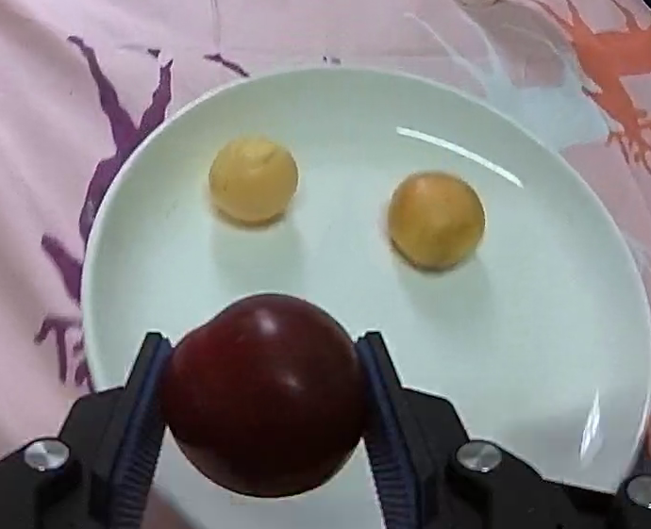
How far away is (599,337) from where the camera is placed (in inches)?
10.36

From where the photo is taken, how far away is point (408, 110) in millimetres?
304

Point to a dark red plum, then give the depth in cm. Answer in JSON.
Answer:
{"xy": [266, 409], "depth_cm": 9.9}

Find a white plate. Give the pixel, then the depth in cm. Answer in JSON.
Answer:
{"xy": [544, 318], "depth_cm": 27.2}

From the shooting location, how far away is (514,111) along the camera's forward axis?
0.354 m

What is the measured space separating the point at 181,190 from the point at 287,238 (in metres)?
0.053

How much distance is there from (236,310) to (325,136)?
7.91 inches

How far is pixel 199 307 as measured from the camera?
0.780ft

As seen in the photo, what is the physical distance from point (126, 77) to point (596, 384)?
11.59 inches

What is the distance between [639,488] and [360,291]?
19.1 cm

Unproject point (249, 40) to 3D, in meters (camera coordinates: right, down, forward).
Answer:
(-0.046, -0.141, 0.344)

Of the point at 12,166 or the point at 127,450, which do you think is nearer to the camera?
the point at 127,450

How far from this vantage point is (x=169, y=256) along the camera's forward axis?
241 mm

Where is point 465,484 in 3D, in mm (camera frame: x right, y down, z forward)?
(21, 33, 80)

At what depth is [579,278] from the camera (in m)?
0.280

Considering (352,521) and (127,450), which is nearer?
(127,450)

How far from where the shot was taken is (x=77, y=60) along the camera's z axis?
296 millimetres

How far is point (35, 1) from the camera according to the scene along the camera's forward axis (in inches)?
12.48

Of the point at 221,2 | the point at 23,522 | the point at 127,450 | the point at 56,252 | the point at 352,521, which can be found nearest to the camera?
the point at 23,522
